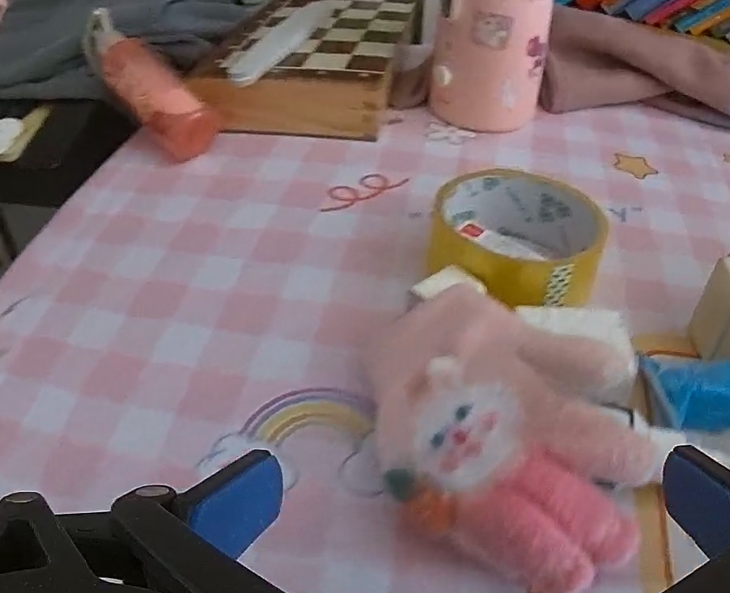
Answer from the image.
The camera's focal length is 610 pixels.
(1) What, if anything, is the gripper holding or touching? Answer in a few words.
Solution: Nothing, its jaws are open
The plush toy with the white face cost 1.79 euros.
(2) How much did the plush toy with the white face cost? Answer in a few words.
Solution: 1.79 euros
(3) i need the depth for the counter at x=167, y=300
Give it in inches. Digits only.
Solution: 12.2
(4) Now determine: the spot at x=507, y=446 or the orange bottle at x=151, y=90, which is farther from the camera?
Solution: orange bottle
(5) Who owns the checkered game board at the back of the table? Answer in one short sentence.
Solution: The photo doesn't show who owns it, so I can't tell.
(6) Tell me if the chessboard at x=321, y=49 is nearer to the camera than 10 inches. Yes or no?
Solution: no
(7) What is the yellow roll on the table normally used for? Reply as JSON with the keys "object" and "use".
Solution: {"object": "roll of tape", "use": "sealing or sticking things together"}
